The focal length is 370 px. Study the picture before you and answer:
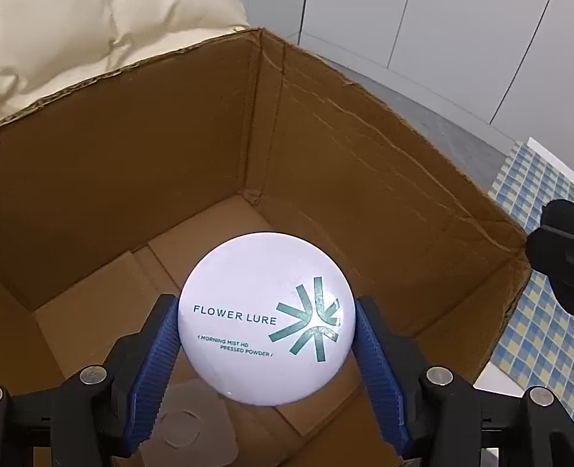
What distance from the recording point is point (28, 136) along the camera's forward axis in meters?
0.19

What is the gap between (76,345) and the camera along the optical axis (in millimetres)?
305

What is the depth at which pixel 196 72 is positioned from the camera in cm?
26.3

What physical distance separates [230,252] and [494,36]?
4.343 ft

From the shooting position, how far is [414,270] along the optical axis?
289 millimetres

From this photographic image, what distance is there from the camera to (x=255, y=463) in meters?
0.27

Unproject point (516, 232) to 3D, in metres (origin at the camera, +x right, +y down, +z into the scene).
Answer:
(0.141, 0.001, 0.195)

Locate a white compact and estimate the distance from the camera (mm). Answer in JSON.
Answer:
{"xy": [266, 327], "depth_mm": 110}

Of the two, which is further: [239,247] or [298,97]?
[298,97]

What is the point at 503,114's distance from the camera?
1158mm

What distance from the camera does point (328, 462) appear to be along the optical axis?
190 millimetres

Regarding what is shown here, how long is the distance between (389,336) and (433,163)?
0.535ft

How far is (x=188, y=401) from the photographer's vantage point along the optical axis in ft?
0.90

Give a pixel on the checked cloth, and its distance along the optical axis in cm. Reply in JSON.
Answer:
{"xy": [560, 345], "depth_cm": 33.3}

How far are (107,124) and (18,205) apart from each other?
0.09m

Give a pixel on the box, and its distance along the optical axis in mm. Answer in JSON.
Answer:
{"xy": [87, 225], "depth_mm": 292}

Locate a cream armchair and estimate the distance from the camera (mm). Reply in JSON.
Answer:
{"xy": [45, 27], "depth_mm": 296}

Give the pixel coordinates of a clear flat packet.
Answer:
[186,435]

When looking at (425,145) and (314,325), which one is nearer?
(314,325)

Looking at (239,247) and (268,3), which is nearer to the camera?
(239,247)

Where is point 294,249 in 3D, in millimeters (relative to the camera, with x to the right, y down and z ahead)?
(2, 5, 120)

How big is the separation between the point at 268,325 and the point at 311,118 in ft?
0.74
